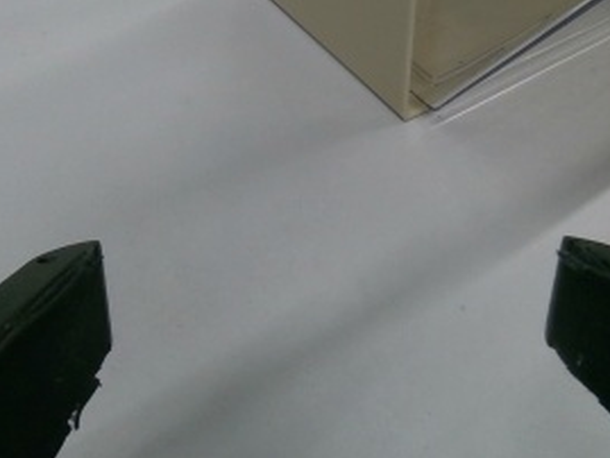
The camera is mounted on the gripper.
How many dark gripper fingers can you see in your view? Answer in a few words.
Two gripper fingers
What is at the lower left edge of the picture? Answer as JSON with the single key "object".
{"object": "dark gripper finger"}
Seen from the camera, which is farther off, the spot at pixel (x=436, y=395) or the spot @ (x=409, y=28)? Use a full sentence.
In terms of distance to the camera, between the spot at pixel (x=436, y=395) and the spot @ (x=409, y=28) the larger belongs to the spot @ (x=409, y=28).
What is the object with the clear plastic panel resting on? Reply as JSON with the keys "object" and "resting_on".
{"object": "beige box-like object", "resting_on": "pale grey surface"}
